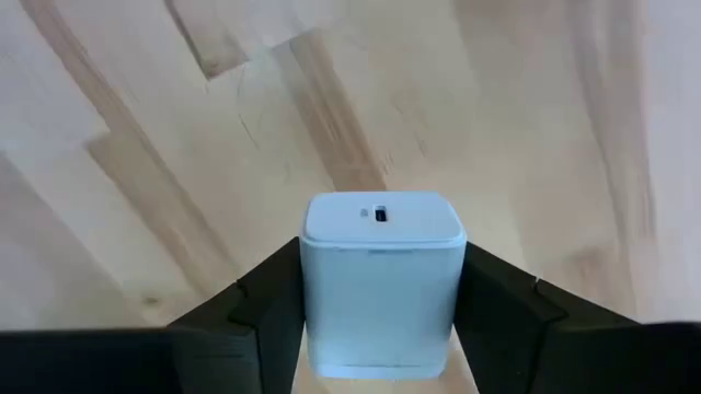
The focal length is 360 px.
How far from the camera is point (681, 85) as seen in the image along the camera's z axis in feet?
0.427

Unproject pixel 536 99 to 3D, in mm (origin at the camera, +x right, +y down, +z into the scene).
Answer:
(70, -35, 132)

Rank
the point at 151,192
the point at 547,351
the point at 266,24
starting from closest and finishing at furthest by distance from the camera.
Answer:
the point at 547,351
the point at 266,24
the point at 151,192

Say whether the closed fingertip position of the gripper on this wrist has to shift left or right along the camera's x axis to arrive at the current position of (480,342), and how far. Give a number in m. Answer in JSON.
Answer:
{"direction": "right", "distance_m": 0.020}

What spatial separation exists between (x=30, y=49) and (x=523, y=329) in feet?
0.563

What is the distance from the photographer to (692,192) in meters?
0.147

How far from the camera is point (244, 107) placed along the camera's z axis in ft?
0.433

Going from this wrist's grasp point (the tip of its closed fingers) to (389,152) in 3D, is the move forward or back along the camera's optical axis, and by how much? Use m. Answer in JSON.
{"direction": "forward", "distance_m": 0.030}

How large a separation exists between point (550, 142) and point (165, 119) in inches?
5.81

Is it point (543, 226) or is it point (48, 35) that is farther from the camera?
point (543, 226)

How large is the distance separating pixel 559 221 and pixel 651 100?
0.183 feet

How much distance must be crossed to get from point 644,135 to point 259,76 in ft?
0.488

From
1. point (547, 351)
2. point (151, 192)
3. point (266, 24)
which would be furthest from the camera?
point (151, 192)

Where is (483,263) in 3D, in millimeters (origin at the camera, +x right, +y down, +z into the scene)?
(31, 16, 83)

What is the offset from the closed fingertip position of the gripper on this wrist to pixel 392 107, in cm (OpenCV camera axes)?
(0.6, -5.1, 2.3)

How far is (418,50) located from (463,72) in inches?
0.72

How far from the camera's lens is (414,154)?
0.458 ft

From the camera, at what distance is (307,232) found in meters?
0.081

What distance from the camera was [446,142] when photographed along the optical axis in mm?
138

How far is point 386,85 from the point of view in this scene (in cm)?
12.9

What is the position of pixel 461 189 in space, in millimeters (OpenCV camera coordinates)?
(46, -2, 146)

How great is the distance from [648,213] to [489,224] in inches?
2.70

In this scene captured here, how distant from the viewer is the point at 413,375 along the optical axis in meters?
0.095

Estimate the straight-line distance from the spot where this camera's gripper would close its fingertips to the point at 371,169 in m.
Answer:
0.043

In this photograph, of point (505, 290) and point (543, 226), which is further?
point (543, 226)

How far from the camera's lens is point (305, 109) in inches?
5.22

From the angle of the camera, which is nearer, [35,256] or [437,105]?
[437,105]
